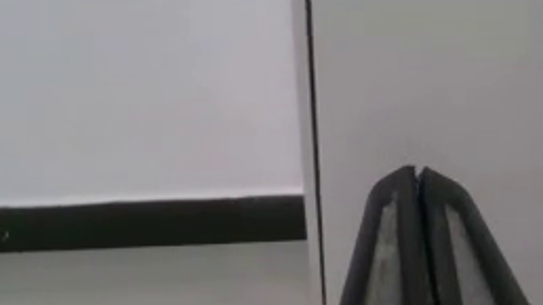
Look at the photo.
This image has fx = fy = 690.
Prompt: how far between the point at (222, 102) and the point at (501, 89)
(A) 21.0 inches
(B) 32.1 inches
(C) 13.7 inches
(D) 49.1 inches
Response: C

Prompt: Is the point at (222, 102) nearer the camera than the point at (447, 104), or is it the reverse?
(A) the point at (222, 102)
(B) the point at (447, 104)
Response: B

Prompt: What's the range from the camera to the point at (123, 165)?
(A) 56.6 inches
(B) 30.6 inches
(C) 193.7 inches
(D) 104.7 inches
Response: B

